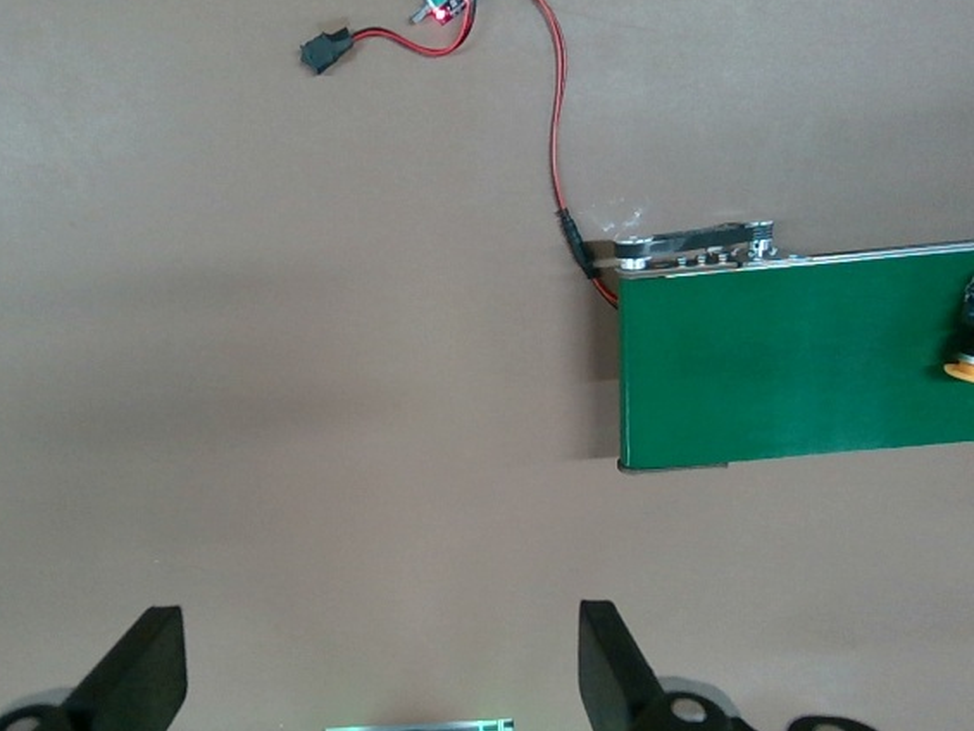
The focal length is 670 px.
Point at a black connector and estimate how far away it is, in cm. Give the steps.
Location: (321, 52)
Edges: (306, 63), (349, 31)
Apparent span = √((349 - 306)² + (63 - 31)²) = 54 px
Actual span ≈ 3.8 cm
Distance from the camera = focal length × actual span / apparent span = 670 × 3.8 / 54 = 47.1 cm
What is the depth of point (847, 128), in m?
0.501
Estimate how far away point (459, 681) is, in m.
0.668
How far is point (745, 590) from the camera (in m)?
0.630
